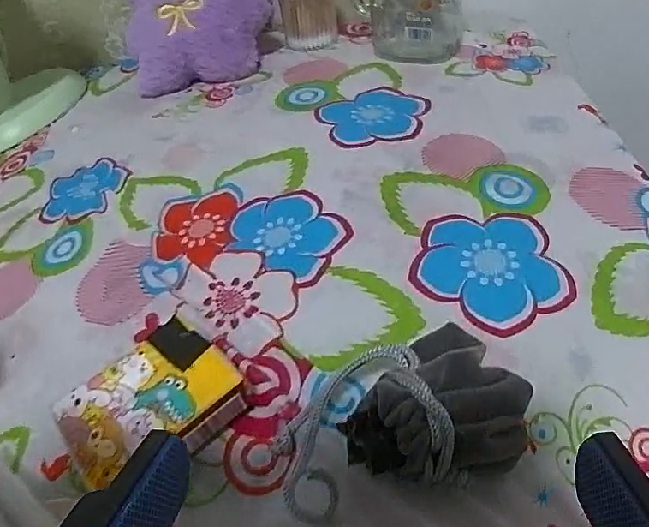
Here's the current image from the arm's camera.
Q1. Could you check which is nearer to the camera, the spot at pixel 443,372 or the floral tablecloth located at 471,134?
A) the spot at pixel 443,372 B) the floral tablecloth located at 471,134
A1. A

Q2. The grey drawstring pouch located at 449,400 vs the cartoon box located at 151,404: is the first one nearer the camera?
A) No B) Yes
A2. B

Q3. which of the spot at pixel 75,297 and the spot at pixel 487,113 does the camera see from farther away
A) the spot at pixel 75,297 B) the spot at pixel 487,113
A3. B

Q4. Distance of the spot at pixel 443,372 relative to the grey drawstring pouch located at 449,400? Give it in mm.
A4. 12 millimetres

